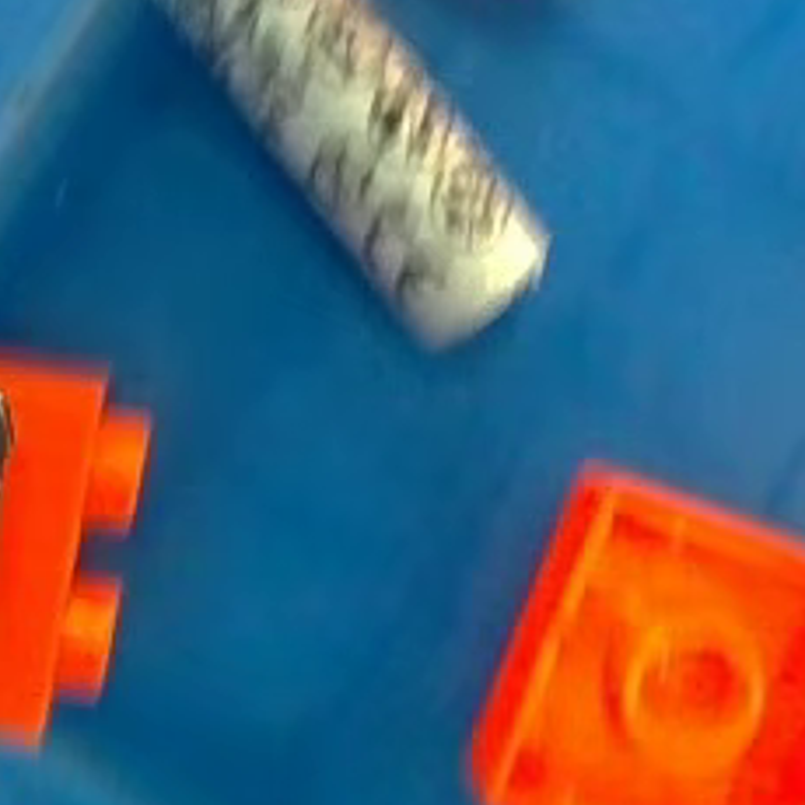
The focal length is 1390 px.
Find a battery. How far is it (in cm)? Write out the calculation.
Position in the image: (334, 85)
Endpoints: (263, 143), (398, 37)
Size in pixels = sqrt((398 - 263)^2 + (143 - 37)^2) = 172 px
Real size ≈ 1.5 cm
Depth = focal length * real size / size in pixels = 1390 * 1.5 / 172 = 12.1 cm
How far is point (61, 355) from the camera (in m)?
0.129
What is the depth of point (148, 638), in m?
0.129
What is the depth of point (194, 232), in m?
0.130
